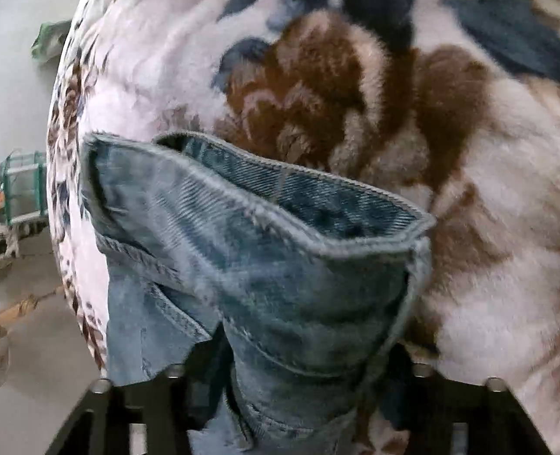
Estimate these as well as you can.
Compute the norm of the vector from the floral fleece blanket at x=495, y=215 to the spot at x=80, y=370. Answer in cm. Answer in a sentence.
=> The actual distance between the floral fleece blanket at x=495, y=215 and the spot at x=80, y=370 is close to 240.1 cm.
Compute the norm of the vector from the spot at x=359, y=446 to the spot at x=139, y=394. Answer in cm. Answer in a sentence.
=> The actual distance between the spot at x=359, y=446 and the spot at x=139, y=394 is close to 11.7 cm.
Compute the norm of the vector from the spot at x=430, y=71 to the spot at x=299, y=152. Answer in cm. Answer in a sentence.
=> The actual distance between the spot at x=430, y=71 and the spot at x=299, y=152 is close to 5.8 cm.
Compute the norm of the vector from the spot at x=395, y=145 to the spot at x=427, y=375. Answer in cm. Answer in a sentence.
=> The actual distance between the spot at x=395, y=145 and the spot at x=427, y=375 is close to 7.6 cm.
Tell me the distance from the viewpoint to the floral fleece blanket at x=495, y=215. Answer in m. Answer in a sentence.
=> The camera sees the floral fleece blanket at x=495, y=215 at a depth of 0.062 m.
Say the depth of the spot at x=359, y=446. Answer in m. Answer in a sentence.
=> From the viewpoint of this photo, the spot at x=359, y=446 is 0.104 m away.
